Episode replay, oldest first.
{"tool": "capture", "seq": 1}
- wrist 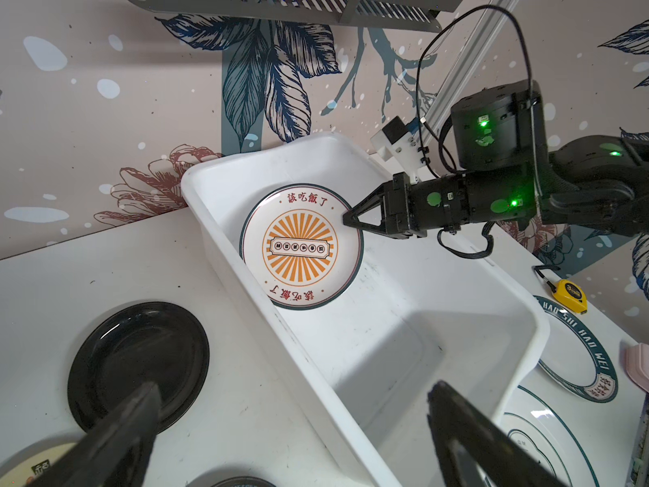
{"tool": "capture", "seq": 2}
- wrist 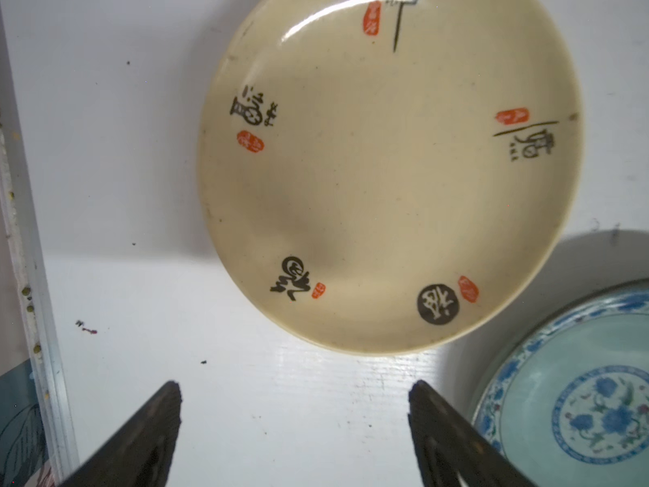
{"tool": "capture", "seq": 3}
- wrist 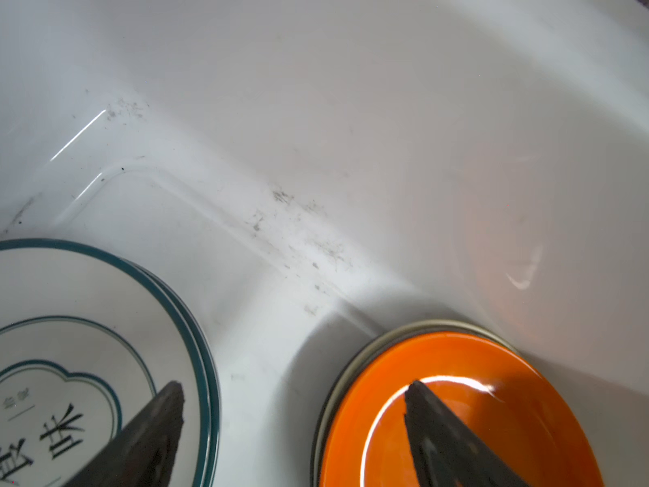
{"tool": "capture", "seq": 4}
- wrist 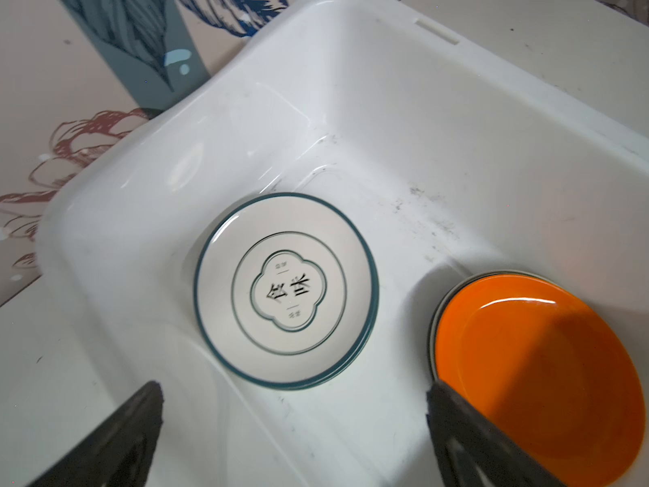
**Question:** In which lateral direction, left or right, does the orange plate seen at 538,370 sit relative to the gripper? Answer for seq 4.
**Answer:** To line up with the orange plate seen at 538,370, the gripper must shift right.

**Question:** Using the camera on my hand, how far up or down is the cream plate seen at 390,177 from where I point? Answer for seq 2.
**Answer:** Measured in the wrist cam image, the cream plate seen at 390,177's vertical distance from the end effector's aim line is 2 inches up.

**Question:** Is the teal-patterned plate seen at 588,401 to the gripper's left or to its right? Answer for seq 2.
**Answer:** Aligning the TCP with the teal-patterned plate seen at 588,401 requires a shift to the right.

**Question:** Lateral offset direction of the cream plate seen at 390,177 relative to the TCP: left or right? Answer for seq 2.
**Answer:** The cream plate seen at 390,177 lies to the gripper's right.

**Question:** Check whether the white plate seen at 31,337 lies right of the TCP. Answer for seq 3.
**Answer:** no

